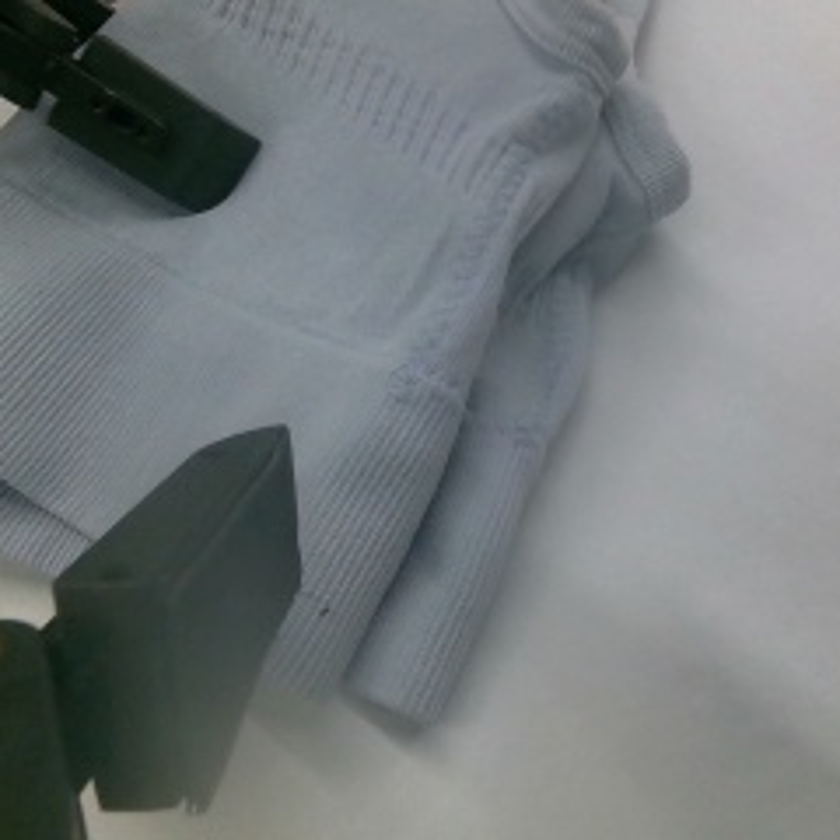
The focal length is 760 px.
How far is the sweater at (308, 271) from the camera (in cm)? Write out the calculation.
Physical size ~ 14.3 cm
Endpoints: (4, 128), (574, 396)
Apparent size = sqrt((574 - 4)**2 + (396 - 128)**2) = 630 px
Distance from the camera = focal length * physical size / apparent size = 760 * 14.3 / 630 = 17.3 cm
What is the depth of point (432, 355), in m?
0.147
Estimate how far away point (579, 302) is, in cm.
18.2
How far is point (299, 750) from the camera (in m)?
0.131
